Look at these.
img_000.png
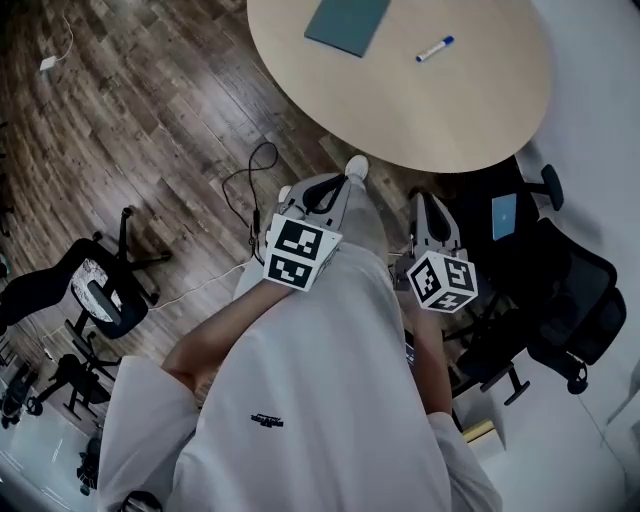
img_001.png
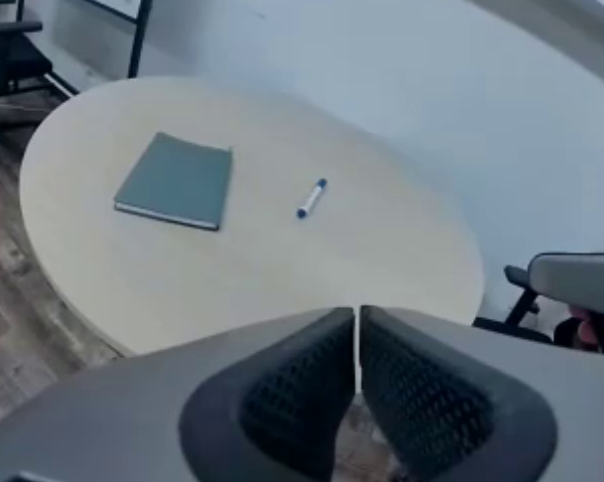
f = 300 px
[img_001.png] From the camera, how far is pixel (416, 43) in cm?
88.3
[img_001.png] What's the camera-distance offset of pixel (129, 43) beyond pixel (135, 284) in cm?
101.6
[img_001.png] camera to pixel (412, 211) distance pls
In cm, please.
69.4
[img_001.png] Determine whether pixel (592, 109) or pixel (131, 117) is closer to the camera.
pixel (131, 117)
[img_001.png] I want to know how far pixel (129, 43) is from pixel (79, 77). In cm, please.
57.3
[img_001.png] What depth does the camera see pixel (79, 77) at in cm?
162.9
